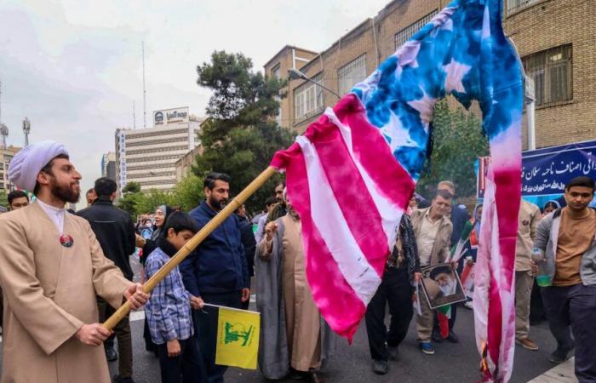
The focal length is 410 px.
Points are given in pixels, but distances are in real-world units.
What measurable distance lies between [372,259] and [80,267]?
152 cm

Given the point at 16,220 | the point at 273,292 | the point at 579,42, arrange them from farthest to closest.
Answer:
the point at 579,42 → the point at 273,292 → the point at 16,220

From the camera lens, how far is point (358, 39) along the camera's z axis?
902 inches

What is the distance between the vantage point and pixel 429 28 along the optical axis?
2271 mm

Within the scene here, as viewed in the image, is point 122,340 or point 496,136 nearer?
point 496,136

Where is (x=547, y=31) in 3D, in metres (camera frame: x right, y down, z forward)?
(8.14, -5.20, 13.44)

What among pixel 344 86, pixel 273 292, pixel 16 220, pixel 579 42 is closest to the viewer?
pixel 16 220

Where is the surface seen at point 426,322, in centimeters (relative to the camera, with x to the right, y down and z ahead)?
(147, 151, 475)

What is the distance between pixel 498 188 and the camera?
215 cm

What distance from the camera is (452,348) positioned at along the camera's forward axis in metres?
4.75

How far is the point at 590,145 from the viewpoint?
20.9 ft

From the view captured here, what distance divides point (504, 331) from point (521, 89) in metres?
1.26

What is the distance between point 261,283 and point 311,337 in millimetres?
672

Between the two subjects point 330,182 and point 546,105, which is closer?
point 330,182

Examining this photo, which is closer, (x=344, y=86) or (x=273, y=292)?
(x=273, y=292)

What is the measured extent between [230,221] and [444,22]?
7.70ft

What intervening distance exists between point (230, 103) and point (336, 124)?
20299 millimetres

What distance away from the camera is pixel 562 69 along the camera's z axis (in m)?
13.2

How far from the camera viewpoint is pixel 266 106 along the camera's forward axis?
70.5 feet

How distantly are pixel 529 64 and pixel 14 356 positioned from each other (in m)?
16.2

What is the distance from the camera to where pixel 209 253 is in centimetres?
348

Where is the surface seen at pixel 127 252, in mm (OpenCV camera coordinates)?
(-1848, 659, 4469)

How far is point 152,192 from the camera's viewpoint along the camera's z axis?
6097cm
